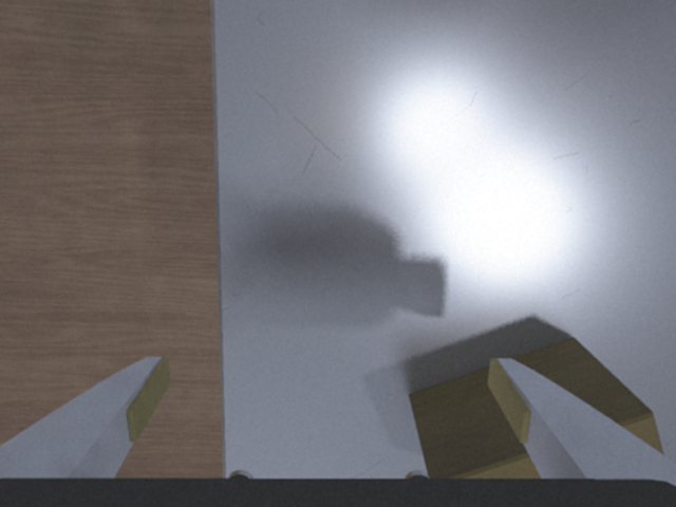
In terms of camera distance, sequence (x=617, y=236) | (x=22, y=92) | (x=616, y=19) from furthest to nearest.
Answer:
(x=22, y=92) > (x=617, y=236) > (x=616, y=19)

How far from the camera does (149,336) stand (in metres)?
1.20

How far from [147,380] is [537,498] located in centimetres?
11.3

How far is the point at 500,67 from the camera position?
0.18 m

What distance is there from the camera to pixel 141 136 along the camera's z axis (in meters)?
1.07

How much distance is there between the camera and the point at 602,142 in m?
0.19

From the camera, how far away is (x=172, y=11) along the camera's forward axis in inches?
39.33

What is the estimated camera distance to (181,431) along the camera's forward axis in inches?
49.92

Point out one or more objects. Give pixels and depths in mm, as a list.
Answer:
- block (483, 431): 176 mm

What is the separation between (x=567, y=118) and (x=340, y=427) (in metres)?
0.16

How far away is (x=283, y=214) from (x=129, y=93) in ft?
3.29

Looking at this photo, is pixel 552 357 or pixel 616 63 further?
pixel 552 357

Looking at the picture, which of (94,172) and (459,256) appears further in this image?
(94,172)

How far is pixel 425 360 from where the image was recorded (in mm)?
212

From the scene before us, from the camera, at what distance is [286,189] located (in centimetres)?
19.3

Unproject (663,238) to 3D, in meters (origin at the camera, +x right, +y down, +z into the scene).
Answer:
(0.131, -0.006, 0.197)

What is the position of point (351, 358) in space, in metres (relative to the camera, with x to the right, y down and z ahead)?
(0.006, 0.046, 0.212)

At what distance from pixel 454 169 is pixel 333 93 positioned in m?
0.06
